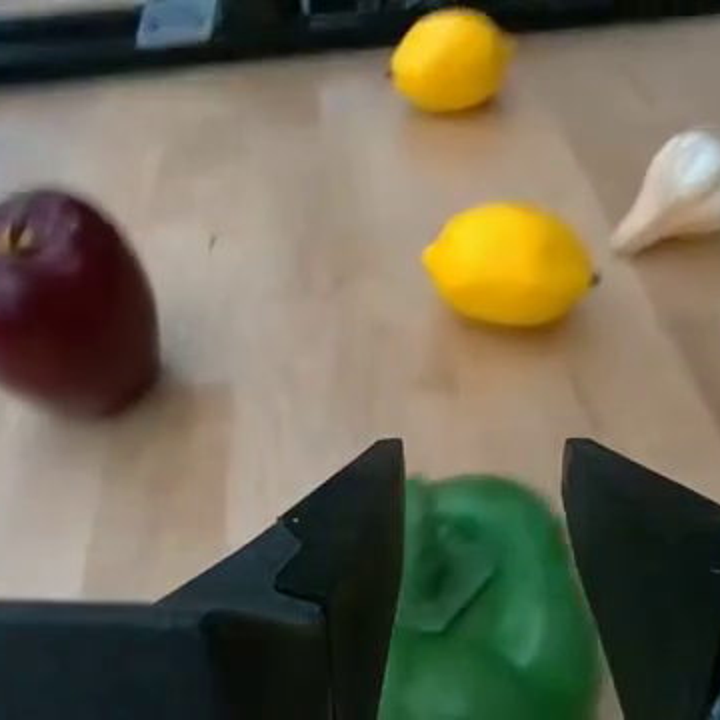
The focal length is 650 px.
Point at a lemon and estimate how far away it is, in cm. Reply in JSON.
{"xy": [505, 261], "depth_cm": 25.4}
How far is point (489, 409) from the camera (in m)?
0.258
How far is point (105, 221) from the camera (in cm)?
22.9
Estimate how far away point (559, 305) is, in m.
0.261
